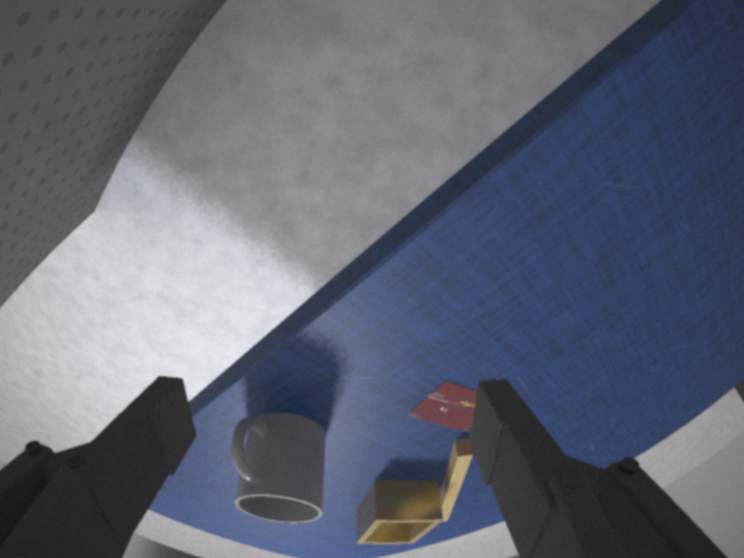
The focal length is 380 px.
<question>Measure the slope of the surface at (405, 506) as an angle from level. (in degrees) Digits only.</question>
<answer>90</answer>
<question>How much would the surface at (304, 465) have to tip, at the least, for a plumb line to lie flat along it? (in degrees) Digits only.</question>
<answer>0</answer>
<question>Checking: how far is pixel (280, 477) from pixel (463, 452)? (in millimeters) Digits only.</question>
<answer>177</answer>
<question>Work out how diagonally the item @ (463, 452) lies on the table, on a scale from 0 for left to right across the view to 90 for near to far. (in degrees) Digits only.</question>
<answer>86</answer>
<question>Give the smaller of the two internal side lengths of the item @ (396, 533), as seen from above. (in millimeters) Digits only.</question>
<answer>62</answer>
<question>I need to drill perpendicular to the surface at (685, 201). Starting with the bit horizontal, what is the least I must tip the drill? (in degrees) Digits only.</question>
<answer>90</answer>
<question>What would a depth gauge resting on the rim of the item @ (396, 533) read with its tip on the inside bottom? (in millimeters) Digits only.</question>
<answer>43</answer>
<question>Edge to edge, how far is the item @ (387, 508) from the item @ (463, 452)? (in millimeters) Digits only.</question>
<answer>7</answer>
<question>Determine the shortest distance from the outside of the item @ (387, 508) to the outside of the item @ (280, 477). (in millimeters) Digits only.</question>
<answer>100</answer>
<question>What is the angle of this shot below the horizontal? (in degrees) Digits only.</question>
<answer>54</answer>
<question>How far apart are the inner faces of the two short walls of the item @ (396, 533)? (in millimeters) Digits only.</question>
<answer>97</answer>
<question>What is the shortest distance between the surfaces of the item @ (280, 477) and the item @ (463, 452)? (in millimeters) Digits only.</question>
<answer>126</answer>
